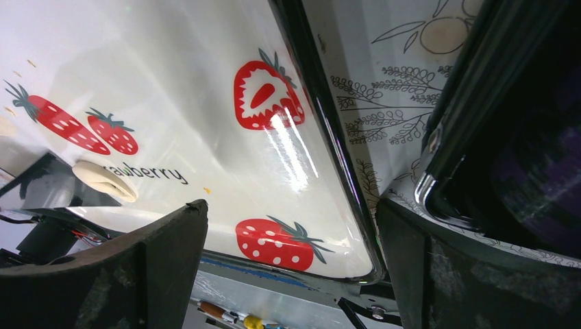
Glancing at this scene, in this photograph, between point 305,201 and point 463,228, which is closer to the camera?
point 463,228

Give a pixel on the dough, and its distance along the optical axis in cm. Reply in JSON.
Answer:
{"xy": [103, 179], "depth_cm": 24.6}

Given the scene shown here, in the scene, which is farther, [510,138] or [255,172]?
[255,172]

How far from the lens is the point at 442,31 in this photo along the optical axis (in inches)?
3.08

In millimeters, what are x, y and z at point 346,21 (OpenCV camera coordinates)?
(15, -42, 84)

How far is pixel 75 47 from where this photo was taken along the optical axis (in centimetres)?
12.9

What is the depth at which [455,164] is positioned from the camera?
0.065 meters

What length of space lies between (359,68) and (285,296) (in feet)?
1.174

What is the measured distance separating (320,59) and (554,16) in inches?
2.54

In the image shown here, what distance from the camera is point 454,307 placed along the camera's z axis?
7.7 centimetres

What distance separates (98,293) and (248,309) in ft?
2.050

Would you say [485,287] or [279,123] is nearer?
[485,287]

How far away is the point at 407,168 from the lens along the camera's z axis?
12.4 centimetres

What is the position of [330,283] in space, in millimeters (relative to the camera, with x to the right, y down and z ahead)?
(36, 110, 282)

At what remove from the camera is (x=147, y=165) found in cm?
20.3

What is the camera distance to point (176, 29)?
104 mm

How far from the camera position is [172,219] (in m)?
0.113

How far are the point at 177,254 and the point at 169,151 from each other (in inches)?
3.31
